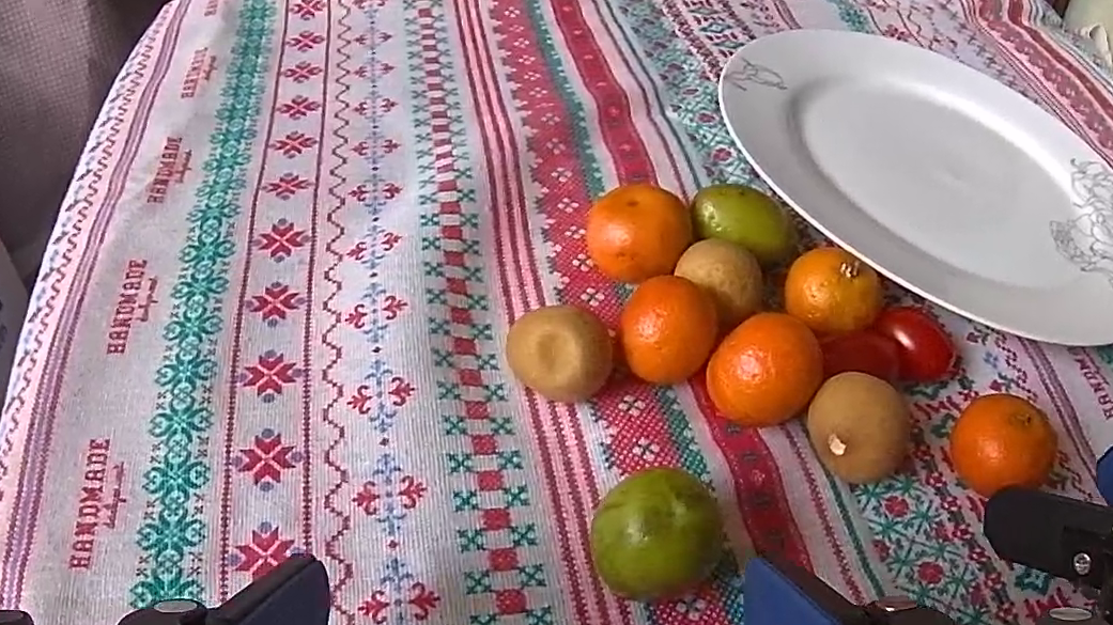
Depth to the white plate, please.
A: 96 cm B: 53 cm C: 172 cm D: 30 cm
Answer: D: 30 cm
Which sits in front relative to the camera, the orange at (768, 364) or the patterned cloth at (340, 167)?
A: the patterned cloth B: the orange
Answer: B: the orange
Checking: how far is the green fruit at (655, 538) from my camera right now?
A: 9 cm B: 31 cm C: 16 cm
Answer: C: 16 cm
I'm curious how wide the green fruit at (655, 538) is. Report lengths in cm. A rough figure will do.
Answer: 3 cm
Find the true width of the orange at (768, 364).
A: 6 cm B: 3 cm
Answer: B: 3 cm
